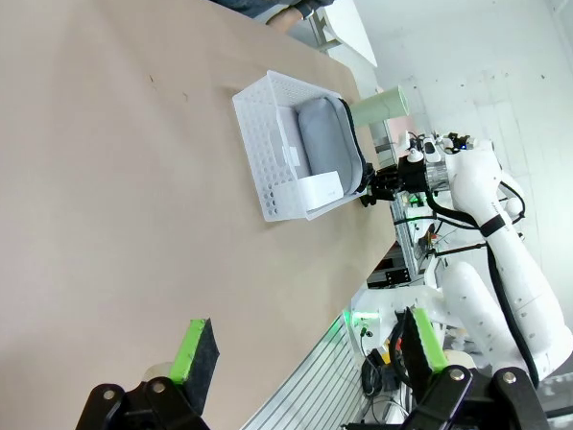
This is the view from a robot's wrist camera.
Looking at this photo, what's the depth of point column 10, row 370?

7.2 in

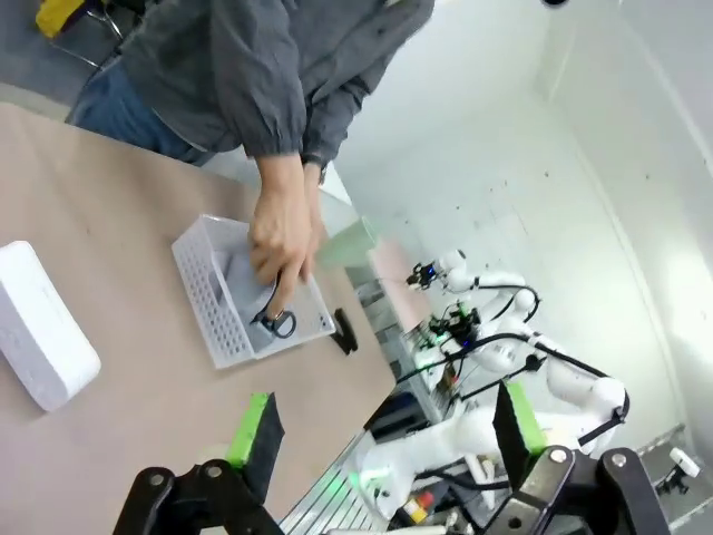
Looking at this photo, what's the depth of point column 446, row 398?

82.0 in

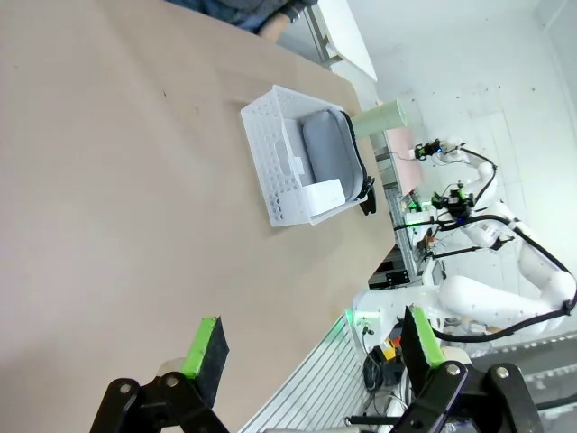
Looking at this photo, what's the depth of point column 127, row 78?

12.5 in

